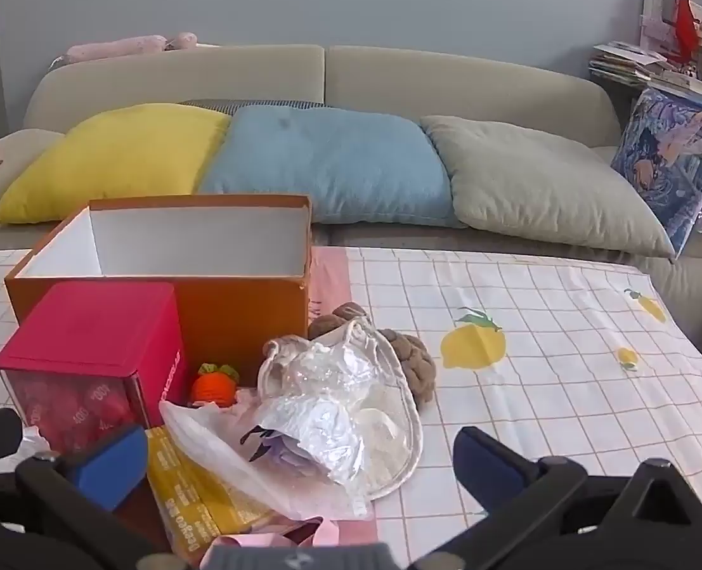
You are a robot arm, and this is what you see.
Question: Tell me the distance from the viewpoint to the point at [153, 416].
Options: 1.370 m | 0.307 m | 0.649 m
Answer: 0.307 m

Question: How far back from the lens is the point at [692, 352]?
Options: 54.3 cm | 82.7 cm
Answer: 54.3 cm

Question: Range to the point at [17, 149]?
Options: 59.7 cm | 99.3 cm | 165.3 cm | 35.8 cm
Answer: 99.3 cm

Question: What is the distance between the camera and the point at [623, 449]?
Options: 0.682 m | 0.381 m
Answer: 0.381 m

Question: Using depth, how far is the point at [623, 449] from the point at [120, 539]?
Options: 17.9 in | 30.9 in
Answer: 17.9 in

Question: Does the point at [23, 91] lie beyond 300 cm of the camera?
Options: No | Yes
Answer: No

